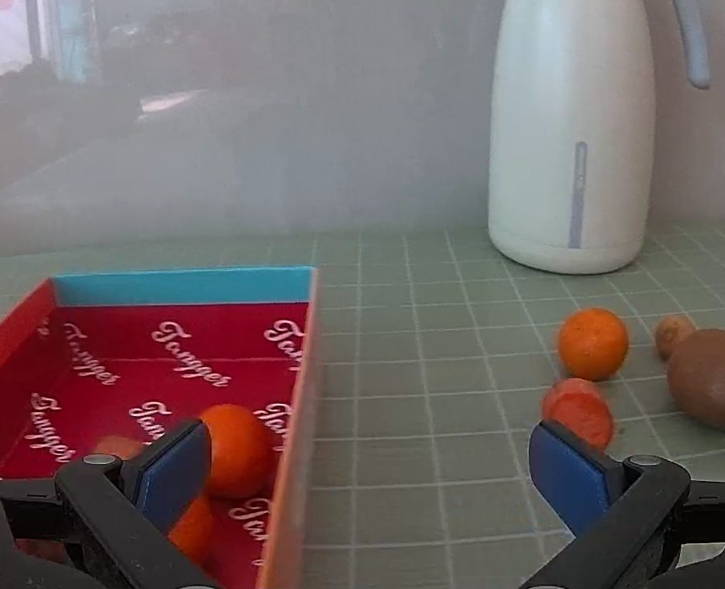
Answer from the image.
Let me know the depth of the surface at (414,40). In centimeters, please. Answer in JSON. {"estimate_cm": 46.5}
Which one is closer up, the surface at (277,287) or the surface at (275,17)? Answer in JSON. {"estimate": "surface at (277,287)"}
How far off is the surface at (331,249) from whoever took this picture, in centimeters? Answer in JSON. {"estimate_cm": 48.0}
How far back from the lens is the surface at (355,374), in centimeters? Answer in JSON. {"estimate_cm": 32.3}
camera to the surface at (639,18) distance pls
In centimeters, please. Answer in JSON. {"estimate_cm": 35.2}
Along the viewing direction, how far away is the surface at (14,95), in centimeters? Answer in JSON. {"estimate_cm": 48.6}
